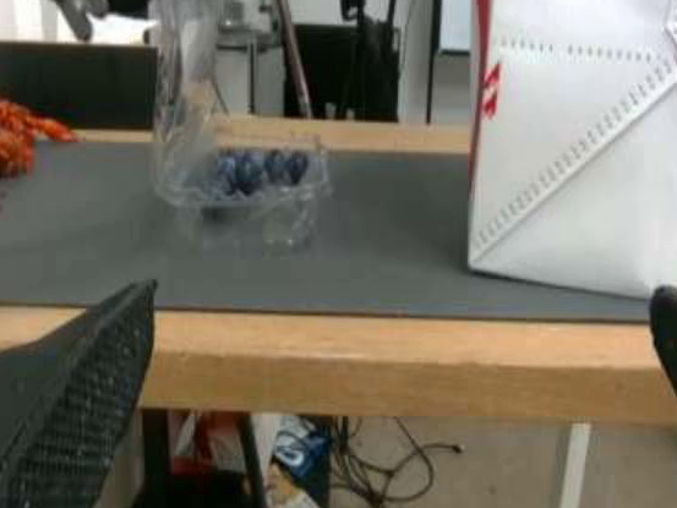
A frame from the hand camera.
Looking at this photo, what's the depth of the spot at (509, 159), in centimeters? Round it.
approximately 32 centimeters
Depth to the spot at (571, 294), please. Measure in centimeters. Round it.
approximately 32 centimeters
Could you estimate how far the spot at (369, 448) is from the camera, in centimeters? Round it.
approximately 157 centimeters
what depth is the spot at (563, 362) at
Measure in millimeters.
approximately 259 millimeters
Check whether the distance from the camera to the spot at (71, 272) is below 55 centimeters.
yes
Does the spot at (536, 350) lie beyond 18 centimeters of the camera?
yes
